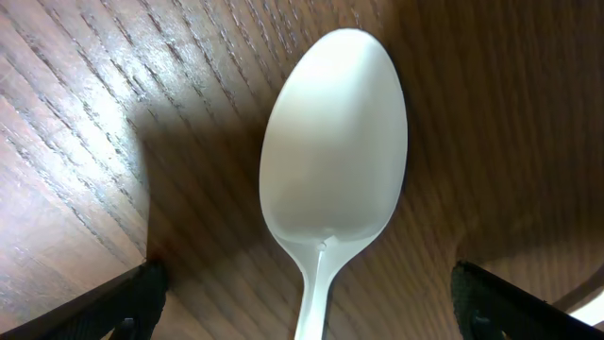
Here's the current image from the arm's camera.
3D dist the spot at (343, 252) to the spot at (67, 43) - 3.3 inches
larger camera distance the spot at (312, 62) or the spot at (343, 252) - the spot at (343, 252)
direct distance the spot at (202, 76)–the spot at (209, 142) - 0.6 inches
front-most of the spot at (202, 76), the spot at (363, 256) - the spot at (202, 76)
